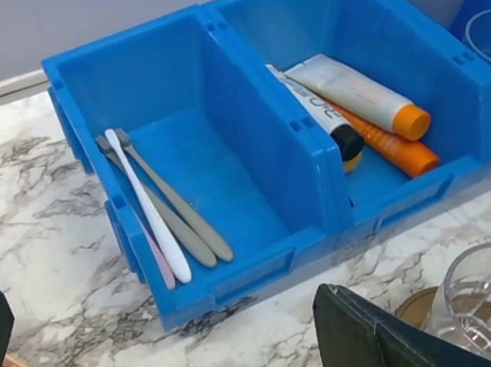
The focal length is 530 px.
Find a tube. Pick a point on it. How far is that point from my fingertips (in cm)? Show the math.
Where the fingertips would meet: at (160, 297), depth ≈ 14.9 cm
Tube: at (323, 75), depth ≈ 54.0 cm
Ahead = object depth - fingertip depth = 54.0 - 14.9 = 39.1 cm
Right of the fingertips ≈ 14.8 cm
Down from the fingertips ≈ -17.8 cm
Distance = √(ahead² + right² + down²) = √(39.1² + 14.8² + (-17.8)²) = 45.4 cm
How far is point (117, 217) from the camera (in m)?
0.36
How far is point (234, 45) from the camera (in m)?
0.44
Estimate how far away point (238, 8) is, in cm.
48.7
